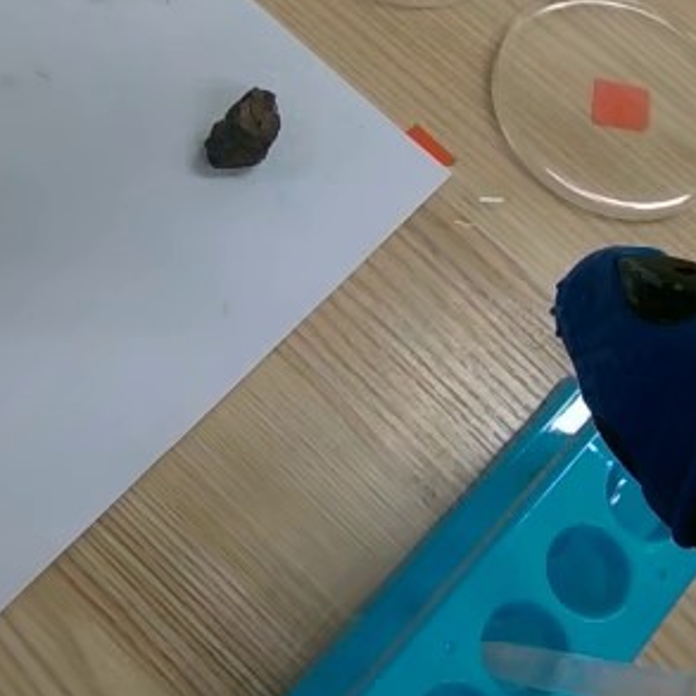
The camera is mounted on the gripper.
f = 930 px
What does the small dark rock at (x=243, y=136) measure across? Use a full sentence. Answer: To grasp the small dark rock at (x=243, y=136), the gripper must open about 1.9 centimetres.
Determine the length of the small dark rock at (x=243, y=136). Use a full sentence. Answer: The physical length of the small dark rock at (x=243, y=136) comes to roughly 2.8 centimetres.
